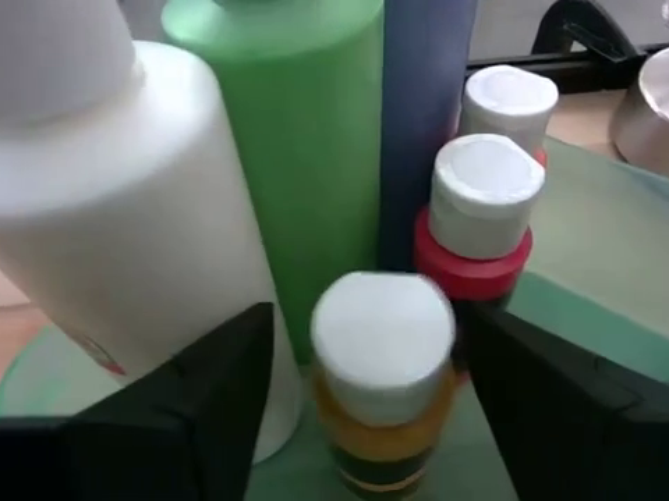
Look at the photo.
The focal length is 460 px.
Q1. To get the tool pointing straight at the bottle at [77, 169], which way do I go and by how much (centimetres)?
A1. Left 4 cm, up 4 cm.

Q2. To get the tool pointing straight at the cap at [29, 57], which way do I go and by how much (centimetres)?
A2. Left 5 cm, up 6 cm.

